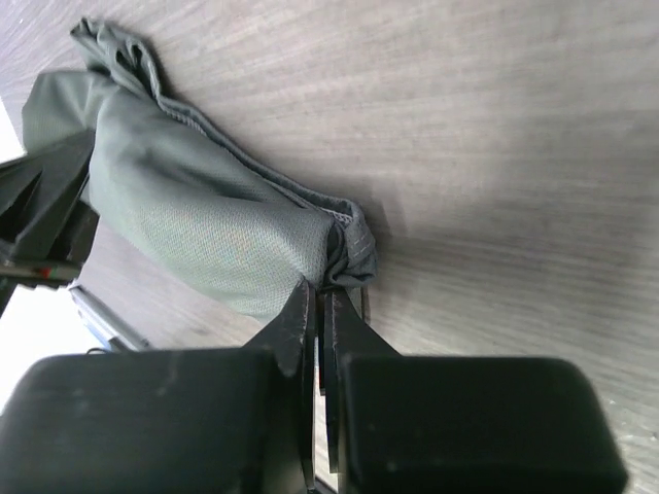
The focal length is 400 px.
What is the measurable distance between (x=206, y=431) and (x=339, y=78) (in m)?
0.12

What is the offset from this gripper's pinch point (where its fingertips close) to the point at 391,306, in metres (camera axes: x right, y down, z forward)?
(0.026, 0.005, 0.004)

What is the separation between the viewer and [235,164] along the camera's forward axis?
164mm

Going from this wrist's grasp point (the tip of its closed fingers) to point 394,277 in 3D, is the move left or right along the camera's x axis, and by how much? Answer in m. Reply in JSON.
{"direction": "right", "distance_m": 0.026}

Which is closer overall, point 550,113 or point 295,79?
point 550,113

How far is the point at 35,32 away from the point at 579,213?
0.43m

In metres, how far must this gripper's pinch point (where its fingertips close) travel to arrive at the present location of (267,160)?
0.07

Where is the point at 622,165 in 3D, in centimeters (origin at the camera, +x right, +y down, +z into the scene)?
(6.4, -1.8, 8.8)

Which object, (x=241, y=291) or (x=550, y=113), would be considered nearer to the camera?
(x=550, y=113)

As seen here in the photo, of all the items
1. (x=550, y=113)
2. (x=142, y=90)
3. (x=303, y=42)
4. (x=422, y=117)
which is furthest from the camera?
(x=142, y=90)

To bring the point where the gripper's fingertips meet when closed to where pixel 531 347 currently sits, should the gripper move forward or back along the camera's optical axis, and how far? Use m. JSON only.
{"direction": "back", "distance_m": 0.031}

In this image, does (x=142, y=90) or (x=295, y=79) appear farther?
(x=142, y=90)

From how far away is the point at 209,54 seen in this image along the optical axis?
0.586 feet

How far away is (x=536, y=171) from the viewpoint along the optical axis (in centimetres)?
10.0

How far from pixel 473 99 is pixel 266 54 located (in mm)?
86

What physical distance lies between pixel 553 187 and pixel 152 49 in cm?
20.8

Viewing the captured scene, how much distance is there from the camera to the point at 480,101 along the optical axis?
0.342 ft

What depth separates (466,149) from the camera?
111 mm

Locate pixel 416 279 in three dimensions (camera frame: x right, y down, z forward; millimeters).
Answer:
(30, 11, 140)

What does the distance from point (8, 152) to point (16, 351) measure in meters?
0.32

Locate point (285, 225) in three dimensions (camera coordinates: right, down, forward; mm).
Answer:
(-15, -7, 134)

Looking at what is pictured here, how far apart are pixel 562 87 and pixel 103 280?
52.5cm

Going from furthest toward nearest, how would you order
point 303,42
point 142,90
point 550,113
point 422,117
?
point 142,90
point 303,42
point 422,117
point 550,113

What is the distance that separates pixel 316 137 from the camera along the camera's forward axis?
15.0cm

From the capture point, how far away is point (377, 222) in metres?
0.14

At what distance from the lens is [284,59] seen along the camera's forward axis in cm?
14.8

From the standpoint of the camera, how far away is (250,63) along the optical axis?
6.36 inches
